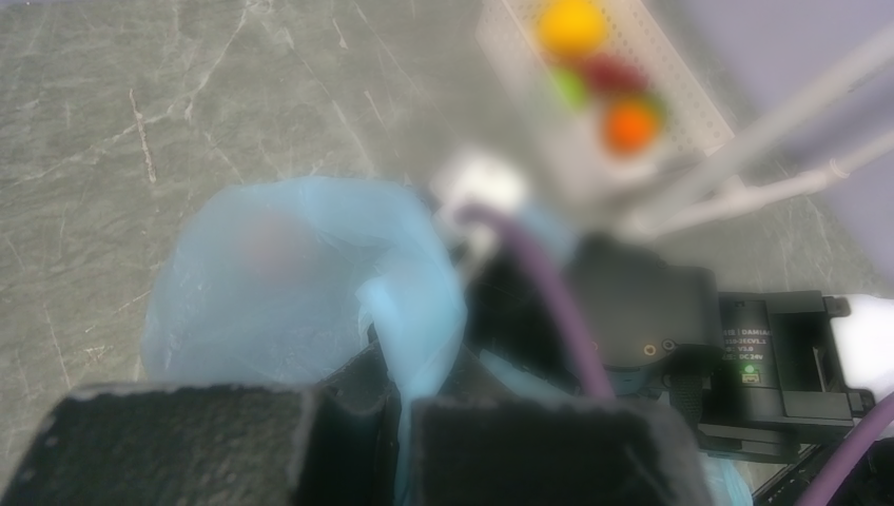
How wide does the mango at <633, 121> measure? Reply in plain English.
roughly 7.8 centimetres
